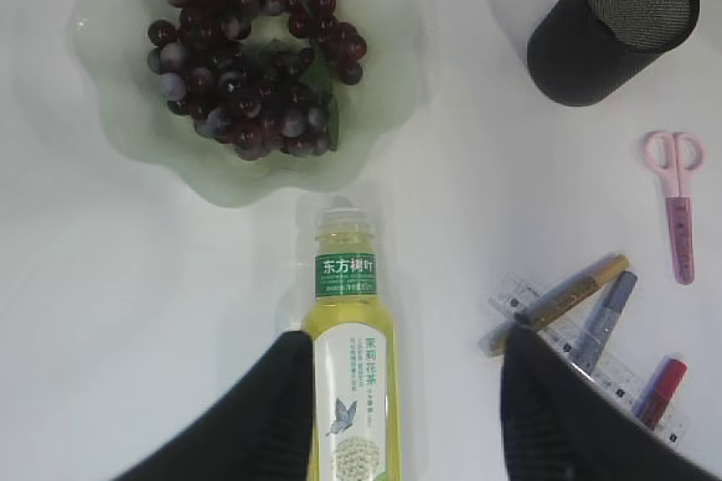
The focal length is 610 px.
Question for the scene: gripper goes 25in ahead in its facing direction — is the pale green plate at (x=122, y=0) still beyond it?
No.
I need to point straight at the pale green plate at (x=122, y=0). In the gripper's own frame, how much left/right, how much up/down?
Left 7.2in, up 2.3in.
